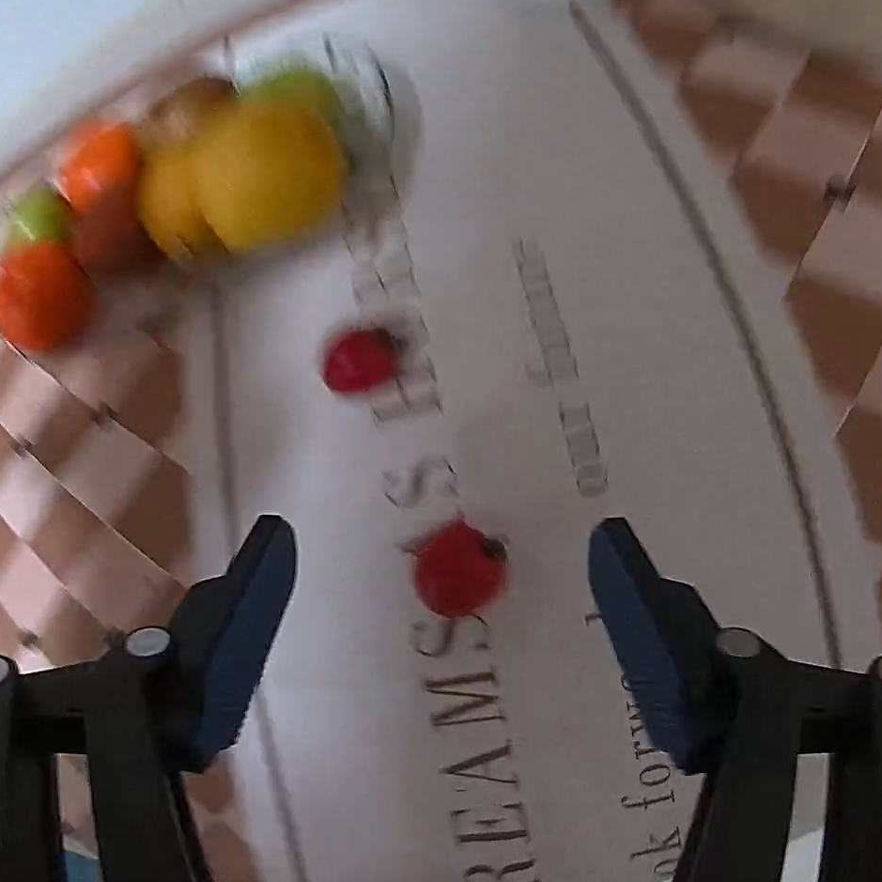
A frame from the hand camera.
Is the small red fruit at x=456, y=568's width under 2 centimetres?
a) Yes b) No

b)

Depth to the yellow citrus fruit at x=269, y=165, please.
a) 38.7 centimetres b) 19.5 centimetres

b)

